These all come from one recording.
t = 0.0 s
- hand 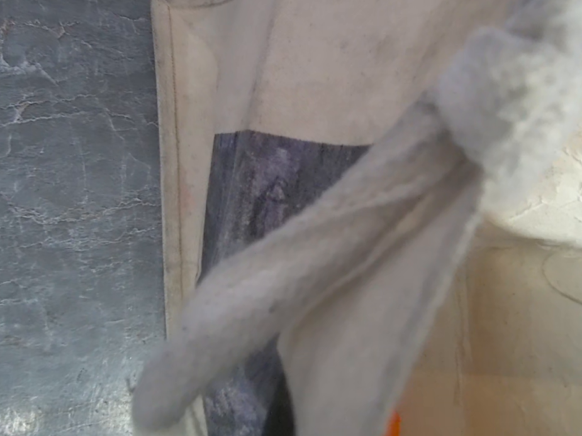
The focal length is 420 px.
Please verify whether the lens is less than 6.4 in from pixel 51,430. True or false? False
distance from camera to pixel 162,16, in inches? 11.2
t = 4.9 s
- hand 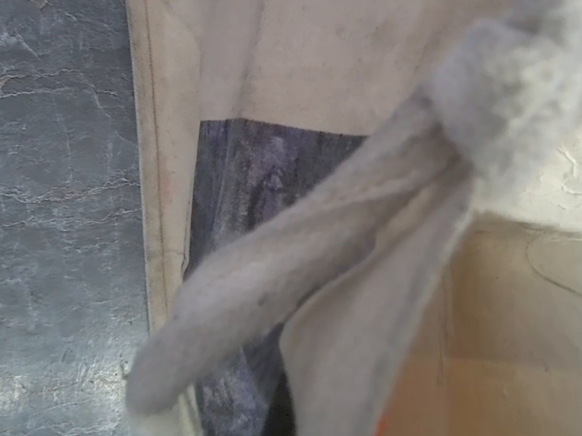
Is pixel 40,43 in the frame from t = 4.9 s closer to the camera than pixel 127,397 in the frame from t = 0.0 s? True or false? True
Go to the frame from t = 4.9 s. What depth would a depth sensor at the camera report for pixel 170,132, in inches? 11.4
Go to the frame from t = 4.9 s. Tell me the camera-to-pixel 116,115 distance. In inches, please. 10.9
